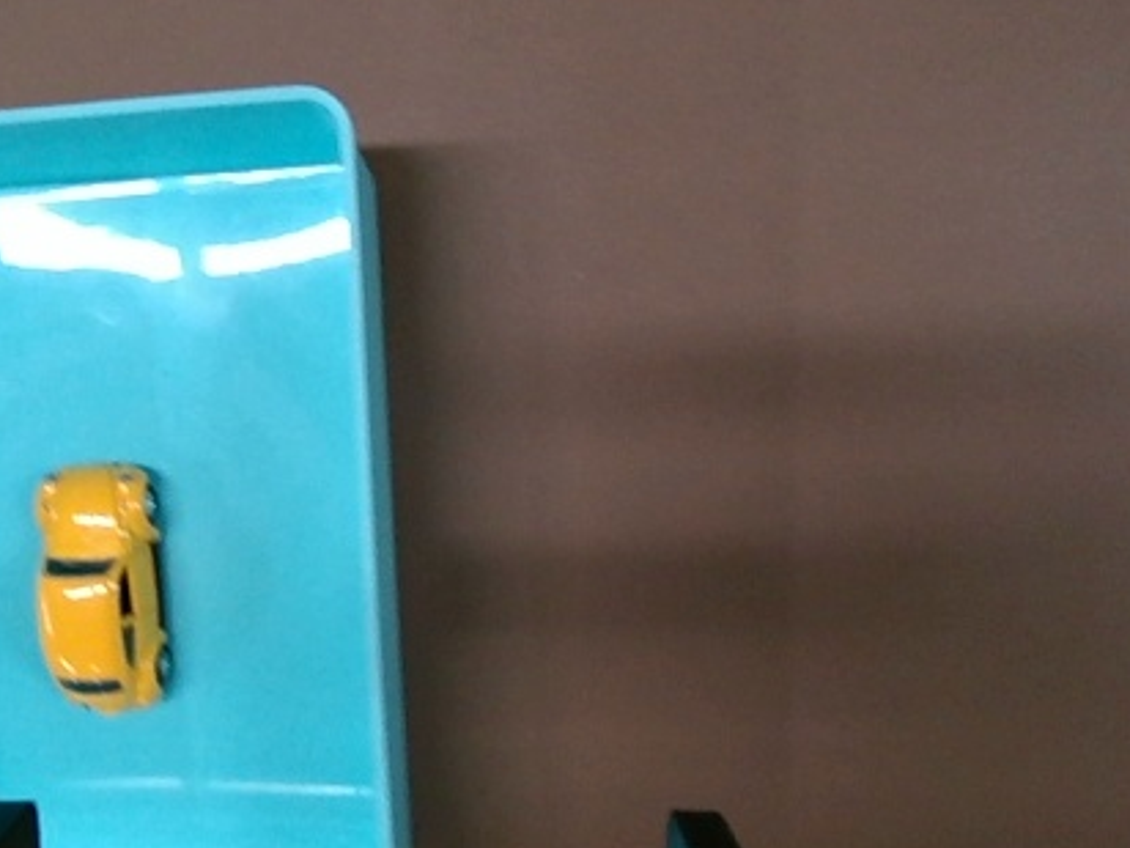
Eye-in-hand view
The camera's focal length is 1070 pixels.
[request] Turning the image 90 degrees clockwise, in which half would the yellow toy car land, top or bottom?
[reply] top
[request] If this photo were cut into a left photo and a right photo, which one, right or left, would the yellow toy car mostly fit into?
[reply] left
